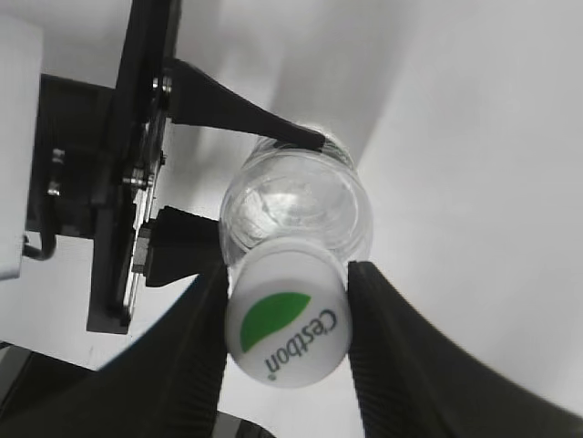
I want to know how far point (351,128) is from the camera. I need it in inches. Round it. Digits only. 10
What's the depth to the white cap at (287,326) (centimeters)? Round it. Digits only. 10
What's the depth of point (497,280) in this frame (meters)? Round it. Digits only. 0.28
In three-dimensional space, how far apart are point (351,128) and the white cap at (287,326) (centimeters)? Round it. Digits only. 17
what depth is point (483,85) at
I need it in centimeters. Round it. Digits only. 25
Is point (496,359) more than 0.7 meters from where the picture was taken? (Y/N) N
